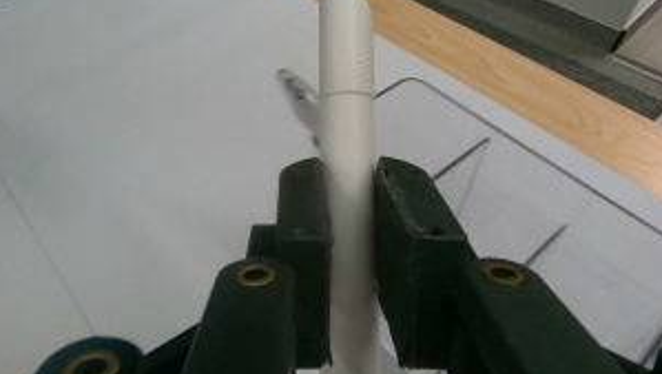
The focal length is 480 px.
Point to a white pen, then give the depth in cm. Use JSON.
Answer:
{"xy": [348, 74], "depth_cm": 8.9}

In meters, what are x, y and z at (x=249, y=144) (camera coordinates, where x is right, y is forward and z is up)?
(-0.055, 0.320, 0.028)

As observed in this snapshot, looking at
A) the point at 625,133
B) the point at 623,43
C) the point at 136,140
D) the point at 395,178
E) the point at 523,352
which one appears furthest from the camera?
the point at 623,43

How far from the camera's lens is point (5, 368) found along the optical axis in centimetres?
22.0

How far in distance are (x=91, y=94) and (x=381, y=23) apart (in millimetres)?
269

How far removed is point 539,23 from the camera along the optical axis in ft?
5.277

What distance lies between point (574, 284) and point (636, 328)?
0.033 meters

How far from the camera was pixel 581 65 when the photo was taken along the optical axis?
147.0 centimetres

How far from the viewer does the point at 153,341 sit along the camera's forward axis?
0.232 m

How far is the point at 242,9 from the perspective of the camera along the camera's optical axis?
16.93 inches

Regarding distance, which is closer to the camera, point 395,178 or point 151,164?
point 395,178

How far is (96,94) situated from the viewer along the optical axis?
1.140 feet

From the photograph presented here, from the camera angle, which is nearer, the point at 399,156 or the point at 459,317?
the point at 459,317

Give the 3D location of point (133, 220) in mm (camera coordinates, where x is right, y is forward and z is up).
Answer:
(-116, 277, -19)

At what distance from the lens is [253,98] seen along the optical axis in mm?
352

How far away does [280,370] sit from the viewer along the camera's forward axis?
0.052 m

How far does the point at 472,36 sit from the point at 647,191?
213mm

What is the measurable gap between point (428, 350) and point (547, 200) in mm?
255
